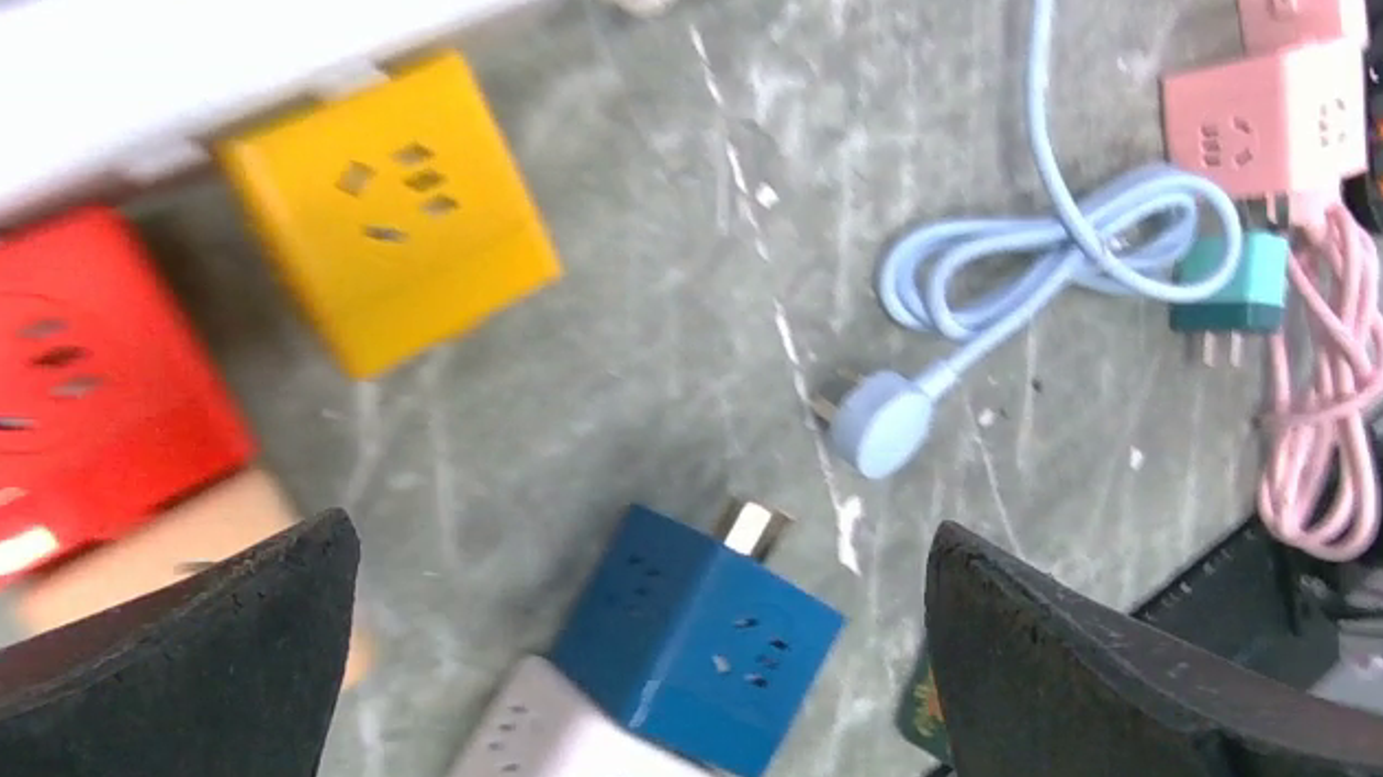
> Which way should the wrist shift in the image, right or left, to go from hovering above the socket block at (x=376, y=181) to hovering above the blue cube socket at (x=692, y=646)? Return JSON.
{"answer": "right"}
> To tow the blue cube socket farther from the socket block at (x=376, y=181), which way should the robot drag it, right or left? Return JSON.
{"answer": "right"}
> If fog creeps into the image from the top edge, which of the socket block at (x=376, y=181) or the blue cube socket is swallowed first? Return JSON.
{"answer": "the socket block"}
